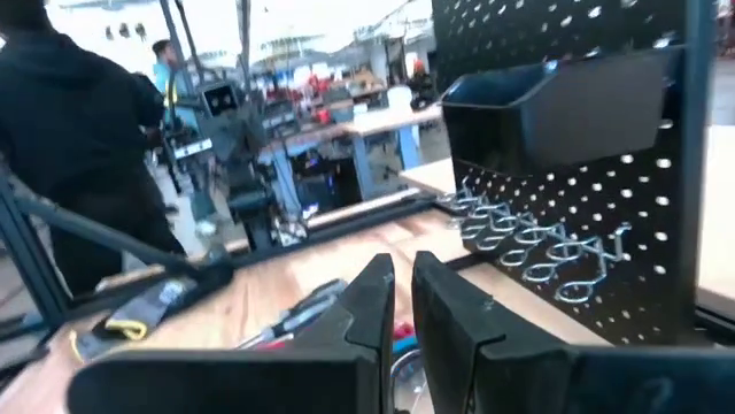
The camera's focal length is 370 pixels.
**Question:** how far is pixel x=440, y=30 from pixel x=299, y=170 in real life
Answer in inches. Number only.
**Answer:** 93.3

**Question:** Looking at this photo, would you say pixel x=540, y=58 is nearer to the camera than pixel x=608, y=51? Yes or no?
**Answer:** No

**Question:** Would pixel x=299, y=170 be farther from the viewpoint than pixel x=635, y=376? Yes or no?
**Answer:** Yes

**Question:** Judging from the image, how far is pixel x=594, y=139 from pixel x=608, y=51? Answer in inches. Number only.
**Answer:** 3.8

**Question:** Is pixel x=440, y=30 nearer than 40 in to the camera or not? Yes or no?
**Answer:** Yes

